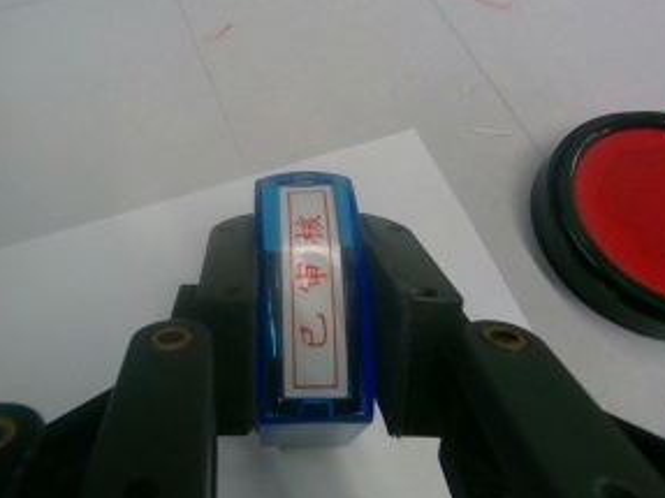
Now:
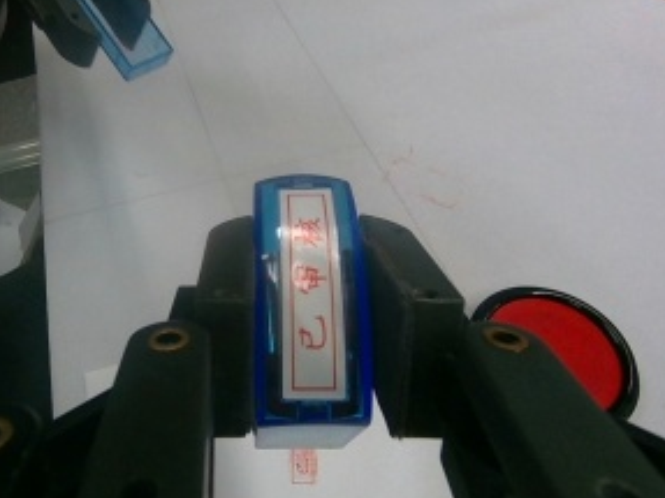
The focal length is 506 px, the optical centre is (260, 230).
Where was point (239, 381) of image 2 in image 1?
on the gripper
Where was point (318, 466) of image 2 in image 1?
hidden
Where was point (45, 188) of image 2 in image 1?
out of view
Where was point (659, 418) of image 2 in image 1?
out of view
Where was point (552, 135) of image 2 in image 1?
out of view
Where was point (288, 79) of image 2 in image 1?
out of view
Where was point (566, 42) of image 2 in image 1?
out of view
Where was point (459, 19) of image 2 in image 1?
out of view
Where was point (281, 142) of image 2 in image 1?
out of view
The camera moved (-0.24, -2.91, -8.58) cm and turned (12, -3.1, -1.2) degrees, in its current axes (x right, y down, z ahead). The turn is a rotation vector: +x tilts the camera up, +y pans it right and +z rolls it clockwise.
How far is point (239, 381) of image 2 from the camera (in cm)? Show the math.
Match in image 1: it moves with the camera, so can't triangulate
Depth ≈ 7.3 cm
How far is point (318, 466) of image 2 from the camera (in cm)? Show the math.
Match in image 1: hidden, so can't triangulate
Depth ≈ 20.5 cm
